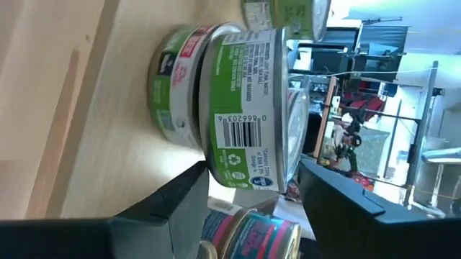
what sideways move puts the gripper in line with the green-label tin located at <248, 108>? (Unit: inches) left: 0.2 in
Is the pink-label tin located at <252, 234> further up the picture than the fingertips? no
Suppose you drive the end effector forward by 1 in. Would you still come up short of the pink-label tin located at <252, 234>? yes
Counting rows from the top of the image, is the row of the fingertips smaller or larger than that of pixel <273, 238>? smaller
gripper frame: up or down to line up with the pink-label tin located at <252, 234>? down
